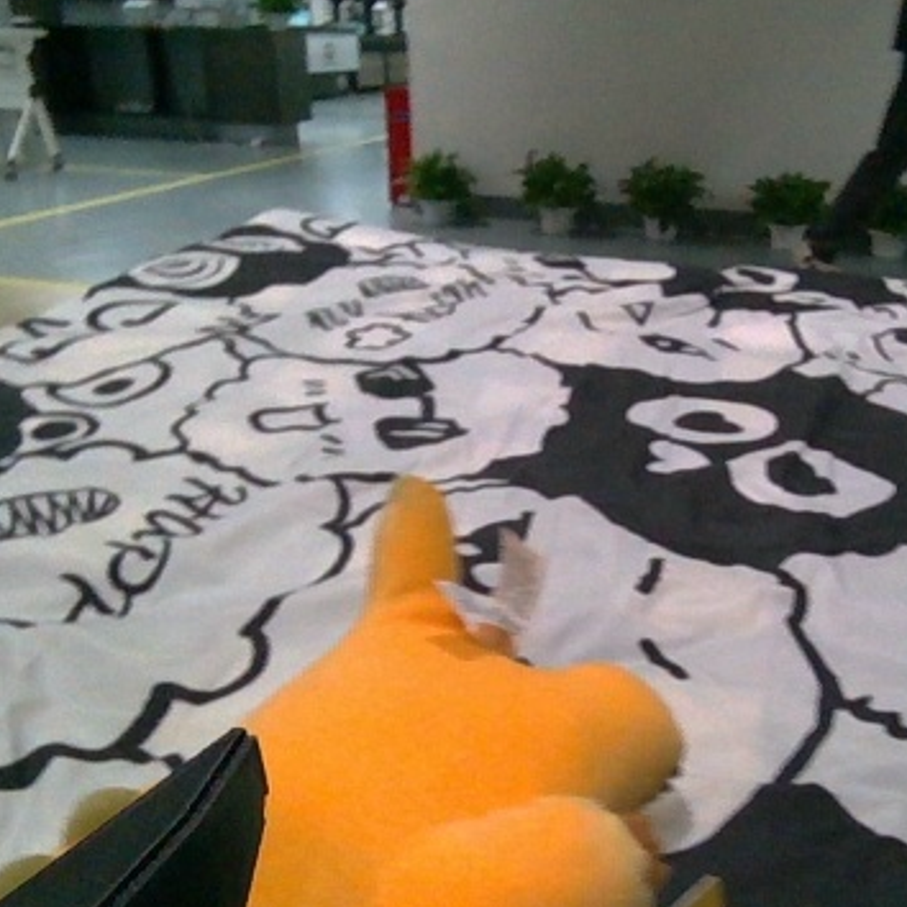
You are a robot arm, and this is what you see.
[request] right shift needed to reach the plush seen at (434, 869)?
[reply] No
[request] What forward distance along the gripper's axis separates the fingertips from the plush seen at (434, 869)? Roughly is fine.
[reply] About 11 cm along the axis.
